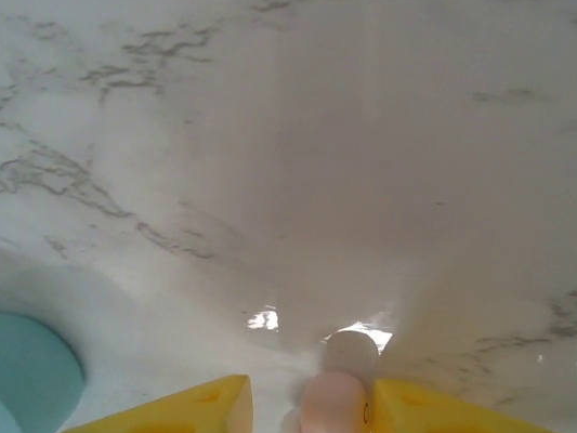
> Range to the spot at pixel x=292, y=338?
96 mm
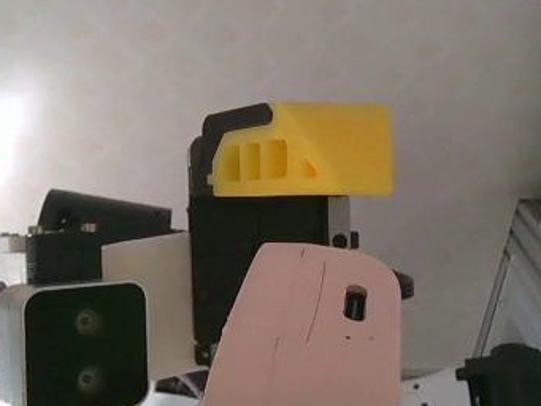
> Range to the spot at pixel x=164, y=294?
220 mm
